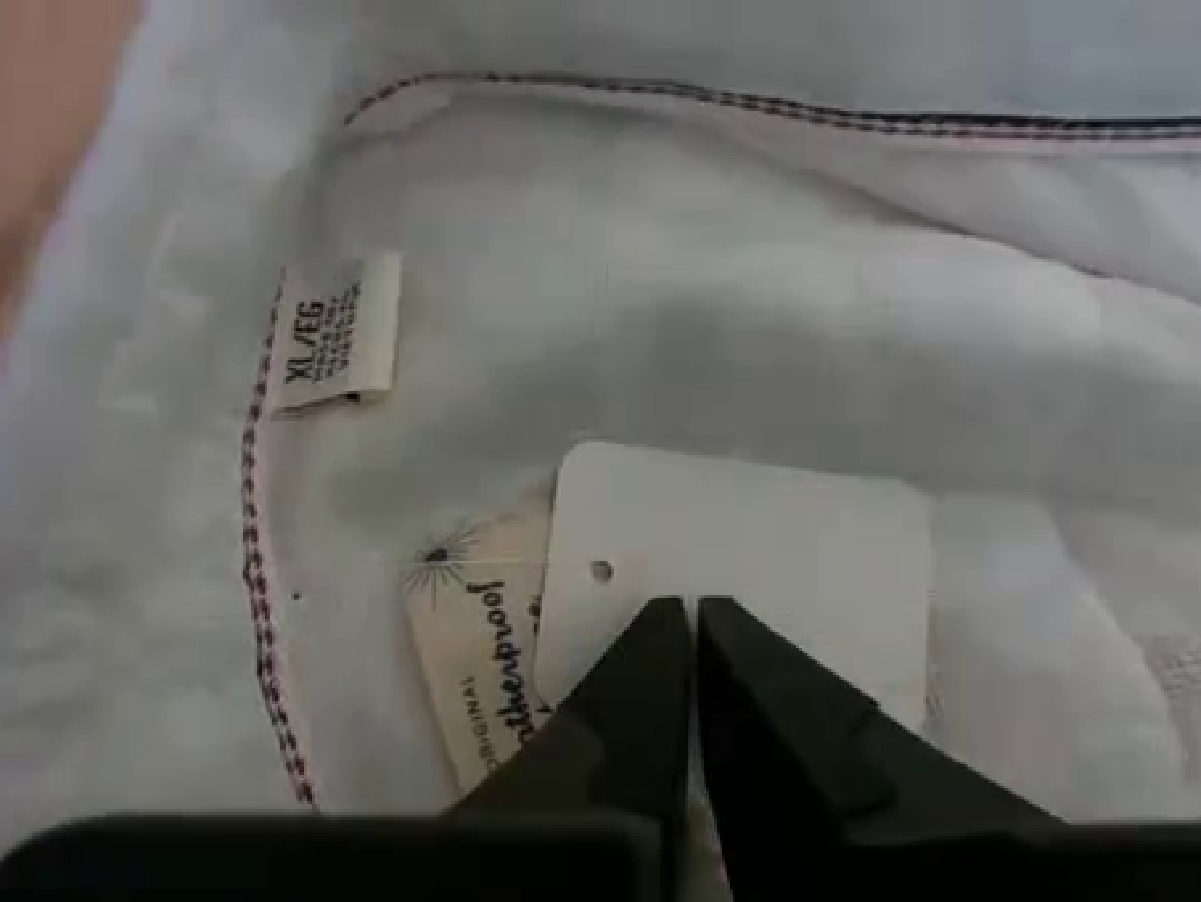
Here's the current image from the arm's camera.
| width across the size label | 0.7 inches. |
